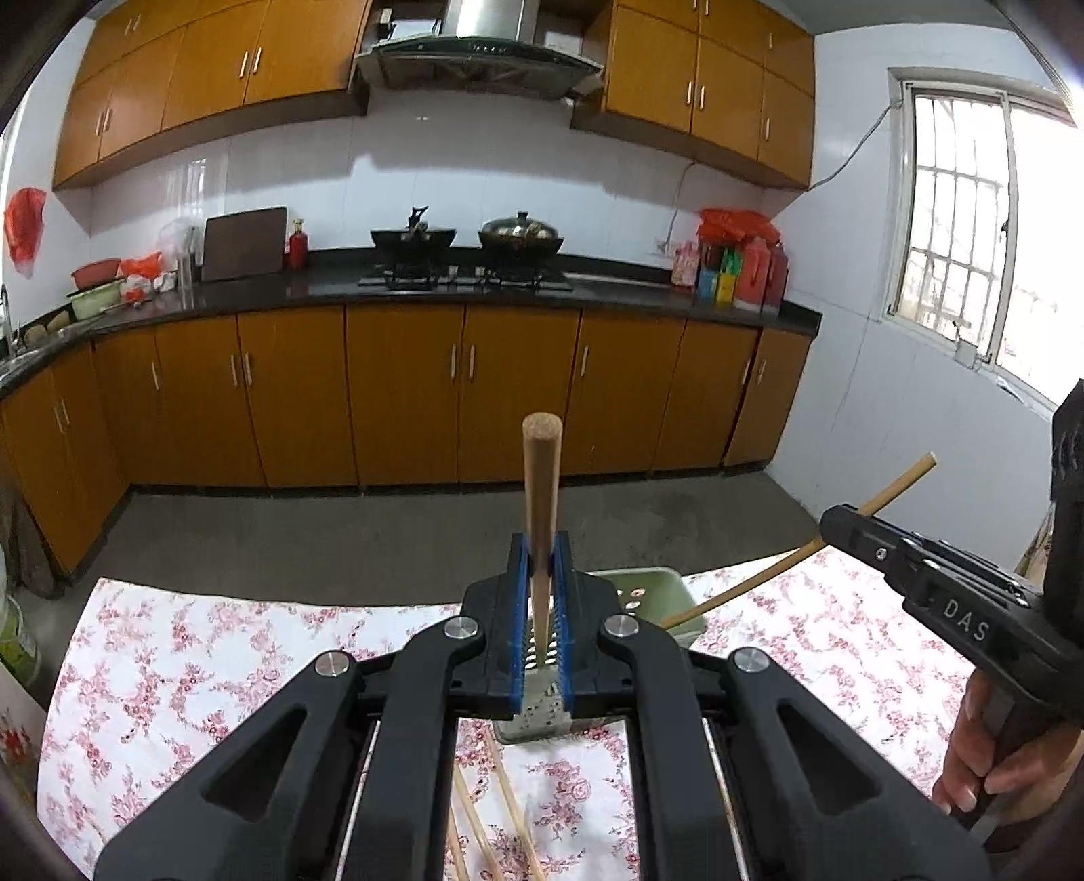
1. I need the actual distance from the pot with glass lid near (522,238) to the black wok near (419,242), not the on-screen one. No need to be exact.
35 centimetres
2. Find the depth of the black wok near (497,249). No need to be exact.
139 centimetres
